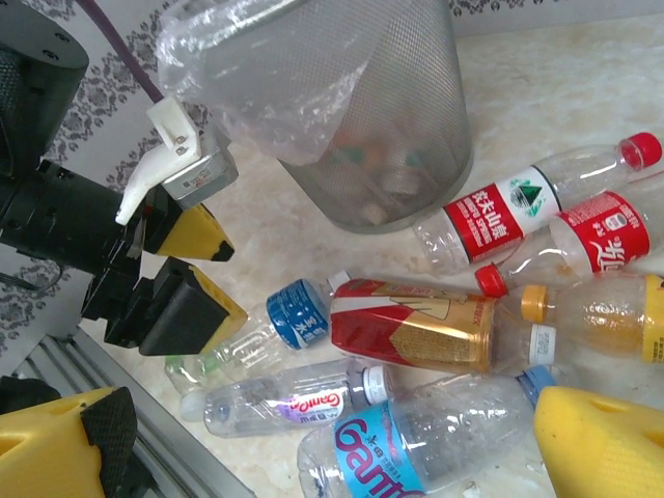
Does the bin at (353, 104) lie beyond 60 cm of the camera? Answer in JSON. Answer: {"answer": false}
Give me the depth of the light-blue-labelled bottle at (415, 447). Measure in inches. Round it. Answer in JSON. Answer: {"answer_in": 11}
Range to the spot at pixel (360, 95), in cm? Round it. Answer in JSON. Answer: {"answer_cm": 34}
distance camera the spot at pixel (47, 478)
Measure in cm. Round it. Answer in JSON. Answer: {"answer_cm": 7}
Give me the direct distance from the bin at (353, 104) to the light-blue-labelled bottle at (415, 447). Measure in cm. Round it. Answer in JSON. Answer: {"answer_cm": 27}
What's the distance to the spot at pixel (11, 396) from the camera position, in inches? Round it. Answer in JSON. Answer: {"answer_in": 15}
